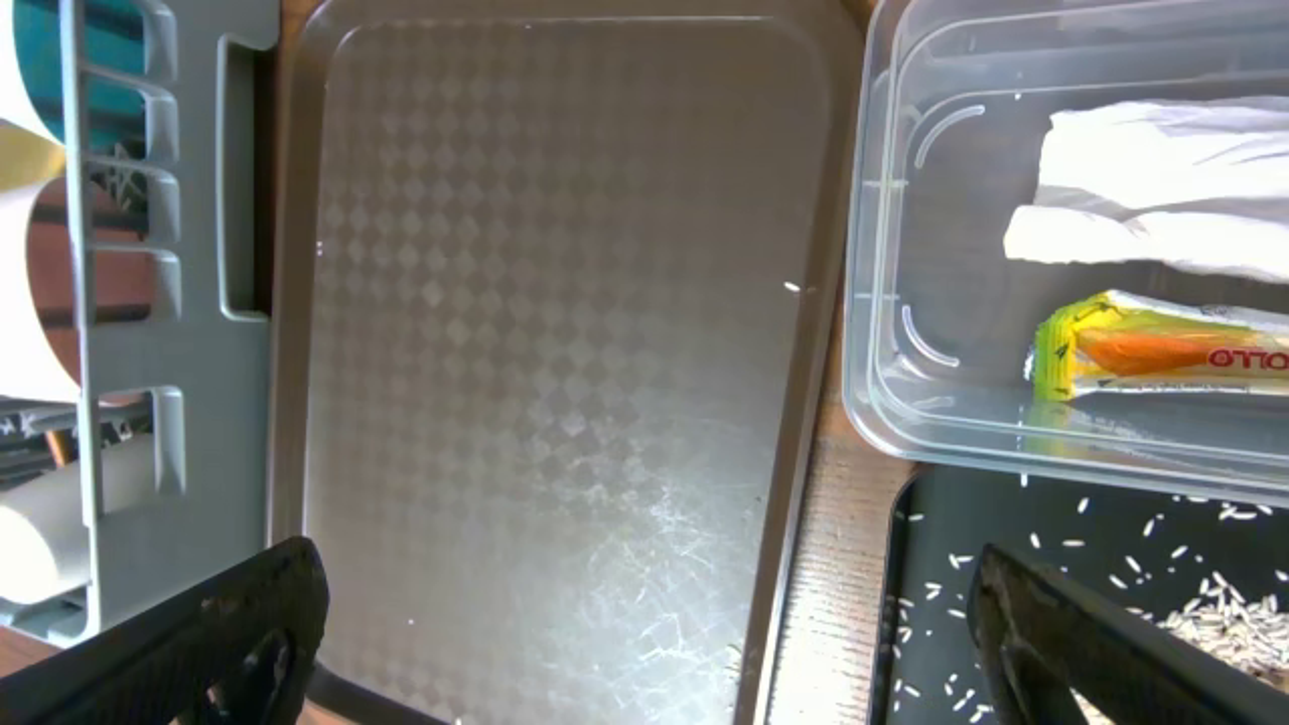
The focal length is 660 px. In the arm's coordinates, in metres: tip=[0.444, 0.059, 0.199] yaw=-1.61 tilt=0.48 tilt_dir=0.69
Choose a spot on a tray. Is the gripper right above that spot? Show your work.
Tray: at (566, 190)
Spot straight below the gripper: (793, 405)
Offset right in the picture ≈ -0.108 m
Offset up in the picture ≈ 0.099 m
Picture right, in the arm's axes = (cos(yaw), sin(yaw)) = (cos(-1.61), sin(-1.61)) = (-0.039, -0.999)
Picture up, in the arm's axes = (-sin(yaw), cos(yaw)) = (0.999, -0.039)
Move = offset right * picture right + offset up * picture up = -0.108 * (-0.039, -0.999) + 0.099 * (0.999, -0.039) = (0.103, 0.104) m
Goal = tip + move = (0.444, 0.059) + (0.103, 0.104) = (0.547, 0.163) m
Distance to move = sqrt(0.103^2 + 0.104^2) = 0.146 m
Lined up (within 0.02 m)? 0.146 >= 0.02, so no
